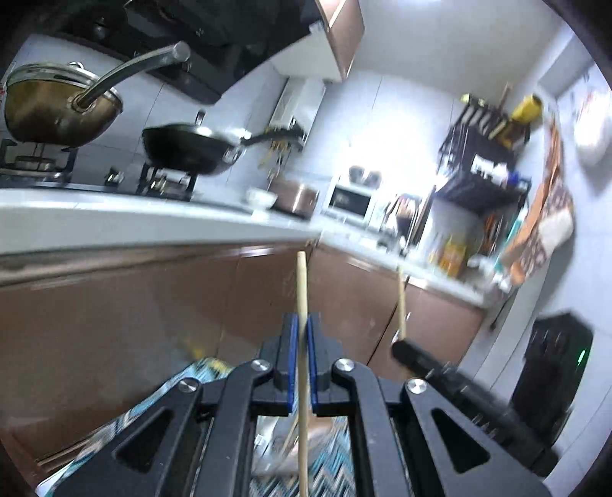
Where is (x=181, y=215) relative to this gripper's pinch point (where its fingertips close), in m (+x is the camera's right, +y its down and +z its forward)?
(-0.169, -0.094, 0.165)

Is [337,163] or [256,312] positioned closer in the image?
[256,312]

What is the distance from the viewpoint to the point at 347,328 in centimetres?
105.0

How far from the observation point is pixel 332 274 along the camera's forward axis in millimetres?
1056

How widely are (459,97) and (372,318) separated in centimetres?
176.0

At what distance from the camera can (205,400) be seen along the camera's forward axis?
2.52 inches

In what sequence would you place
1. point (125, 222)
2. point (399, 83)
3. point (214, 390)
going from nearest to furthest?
point (214, 390)
point (125, 222)
point (399, 83)

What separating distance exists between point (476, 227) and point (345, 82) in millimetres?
1451

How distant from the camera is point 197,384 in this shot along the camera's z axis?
6.6cm

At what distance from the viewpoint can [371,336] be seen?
1015mm

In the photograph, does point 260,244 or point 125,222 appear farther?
point 260,244

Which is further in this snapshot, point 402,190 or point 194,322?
point 402,190

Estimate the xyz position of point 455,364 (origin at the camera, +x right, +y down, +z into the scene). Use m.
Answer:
(0.743, 0.523, 0.879)

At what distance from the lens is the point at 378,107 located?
1.419 m

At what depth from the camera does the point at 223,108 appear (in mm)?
903

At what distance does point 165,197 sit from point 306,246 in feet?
2.160

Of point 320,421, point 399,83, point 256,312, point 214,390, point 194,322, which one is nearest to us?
point 214,390

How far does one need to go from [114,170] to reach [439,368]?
501mm

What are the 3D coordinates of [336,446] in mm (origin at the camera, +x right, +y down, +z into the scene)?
(67, 374, 351)

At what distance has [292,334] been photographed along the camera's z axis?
0.100 m

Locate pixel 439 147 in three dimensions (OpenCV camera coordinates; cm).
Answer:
(95.5, -77.0, 131.0)

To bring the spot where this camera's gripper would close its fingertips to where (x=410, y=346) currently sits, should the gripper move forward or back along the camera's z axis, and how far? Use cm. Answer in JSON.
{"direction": "forward", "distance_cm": 2.4}

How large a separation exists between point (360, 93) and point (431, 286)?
4.872 ft

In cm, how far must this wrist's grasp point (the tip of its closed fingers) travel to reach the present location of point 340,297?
94.6

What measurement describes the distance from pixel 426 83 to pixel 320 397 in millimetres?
2067

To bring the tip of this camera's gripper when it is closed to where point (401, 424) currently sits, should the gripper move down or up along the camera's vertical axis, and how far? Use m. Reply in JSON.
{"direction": "down", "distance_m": 0.023}

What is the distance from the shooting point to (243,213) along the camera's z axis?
21.62 inches
